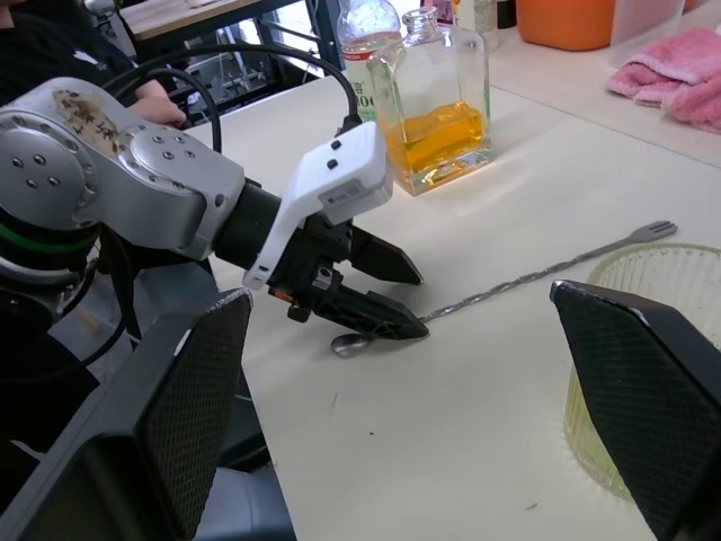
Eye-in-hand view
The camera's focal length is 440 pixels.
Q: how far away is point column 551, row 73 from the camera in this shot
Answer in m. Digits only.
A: 0.549
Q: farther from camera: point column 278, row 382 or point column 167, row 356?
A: point column 278, row 382
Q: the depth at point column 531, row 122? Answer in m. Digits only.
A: 0.468
